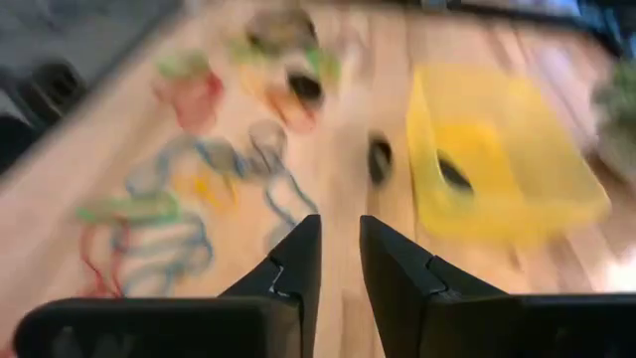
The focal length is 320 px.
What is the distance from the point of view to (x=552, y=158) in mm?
293

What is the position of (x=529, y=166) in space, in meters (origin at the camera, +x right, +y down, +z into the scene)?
(0.215, -0.010, 0.326)

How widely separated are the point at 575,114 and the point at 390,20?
1.039 ft

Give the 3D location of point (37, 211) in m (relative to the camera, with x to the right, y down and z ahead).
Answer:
(-0.228, 0.028, 0.262)

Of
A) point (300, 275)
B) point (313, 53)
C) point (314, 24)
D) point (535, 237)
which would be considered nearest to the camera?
point (300, 275)

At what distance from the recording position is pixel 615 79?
0.324 m

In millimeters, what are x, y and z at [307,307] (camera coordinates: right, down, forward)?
(-2, 26, 64)

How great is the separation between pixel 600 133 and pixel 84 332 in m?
0.458

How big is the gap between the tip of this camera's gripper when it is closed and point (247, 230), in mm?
173

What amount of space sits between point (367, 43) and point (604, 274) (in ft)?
1.319

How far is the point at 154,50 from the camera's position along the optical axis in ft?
1.424

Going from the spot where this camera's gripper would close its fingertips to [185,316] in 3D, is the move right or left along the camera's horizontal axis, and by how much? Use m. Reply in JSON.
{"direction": "left", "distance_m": 0.024}

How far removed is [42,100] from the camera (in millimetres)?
307

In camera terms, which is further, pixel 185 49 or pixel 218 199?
pixel 185 49

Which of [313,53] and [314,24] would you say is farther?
[314,24]

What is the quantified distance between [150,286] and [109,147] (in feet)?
0.522

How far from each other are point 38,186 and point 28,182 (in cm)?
1.1

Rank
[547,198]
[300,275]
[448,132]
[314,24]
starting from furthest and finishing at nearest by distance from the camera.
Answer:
[314,24] > [448,132] > [547,198] > [300,275]

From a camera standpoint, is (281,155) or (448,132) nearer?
(281,155)

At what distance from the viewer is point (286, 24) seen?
1.690 feet

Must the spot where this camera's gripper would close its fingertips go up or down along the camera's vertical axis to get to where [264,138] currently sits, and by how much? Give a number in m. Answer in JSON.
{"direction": "up", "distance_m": 0.059}

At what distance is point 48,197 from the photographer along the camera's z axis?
272 millimetres

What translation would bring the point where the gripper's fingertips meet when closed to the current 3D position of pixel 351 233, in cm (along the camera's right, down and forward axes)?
(1.9, 2.9, 16.5)

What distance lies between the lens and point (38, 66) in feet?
0.989

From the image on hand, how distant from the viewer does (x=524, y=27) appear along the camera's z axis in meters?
0.585

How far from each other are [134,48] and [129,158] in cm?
21.2

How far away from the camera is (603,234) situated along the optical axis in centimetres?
29.3
